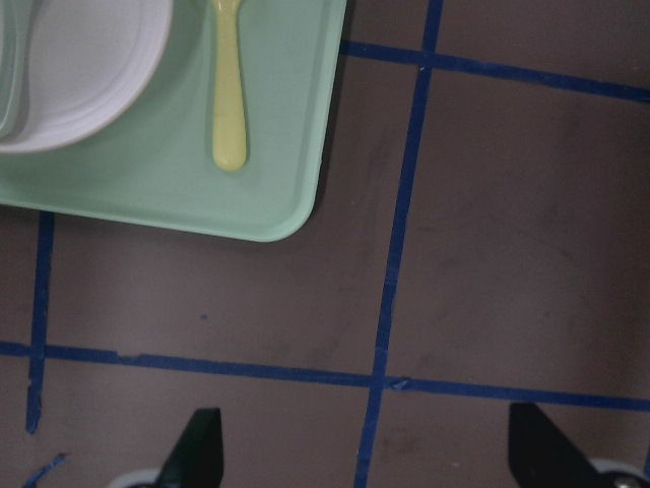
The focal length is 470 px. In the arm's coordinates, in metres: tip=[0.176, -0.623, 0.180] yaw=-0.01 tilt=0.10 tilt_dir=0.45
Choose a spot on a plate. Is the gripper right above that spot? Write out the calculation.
Plate: at (95, 51)
Where the gripper would land: (323, 310)
Offset right in the image ≈ -0.145 m
Offset up in the image ≈ 0.178 m
Image right, in the arm's axes = (cos(yaw), sin(yaw)) = (cos(-0.01), sin(-0.01)) = (1.000, -0.010)
Image up, in the arm's axes = (-sin(yaw), cos(yaw)) = (0.010, 1.000)
Move = offset right · image right + offset up · image up = -0.145 · (1.000, -0.010) + 0.178 · (0.010, 1.000) = (-0.143, 0.179) m
New position = tip + move = (0.176, -0.623) + (-0.143, 0.179) = (0.033, -0.444) m
Length of the move = √((-0.143)² + 0.179²) = 0.229 m
Lined up (within 0.02 m)? 0.229 ≥ 0.02, so no
